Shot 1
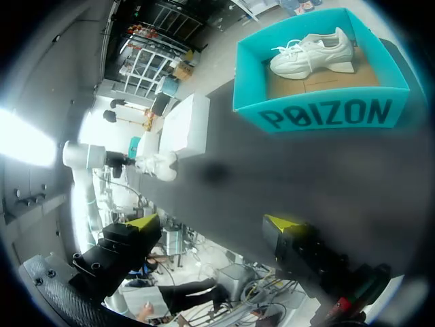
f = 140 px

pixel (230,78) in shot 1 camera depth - 70.1 inches.
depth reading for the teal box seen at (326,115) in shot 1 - 8.4 inches.
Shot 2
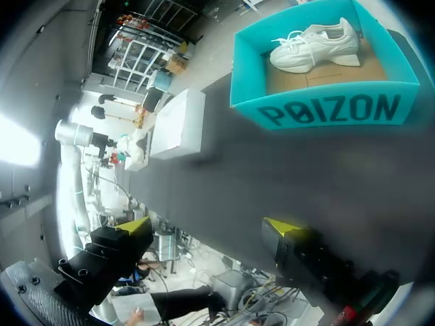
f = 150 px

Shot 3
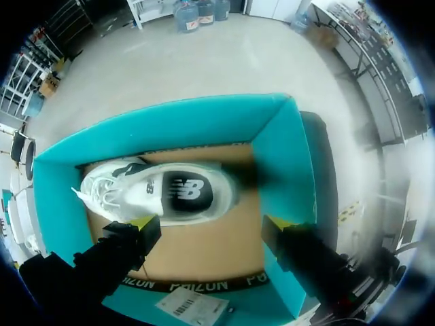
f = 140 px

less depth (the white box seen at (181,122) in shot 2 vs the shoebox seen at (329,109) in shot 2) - The shoebox.
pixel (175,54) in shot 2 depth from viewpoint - 104.4 inches.
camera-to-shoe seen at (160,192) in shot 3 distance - 6.2 inches.
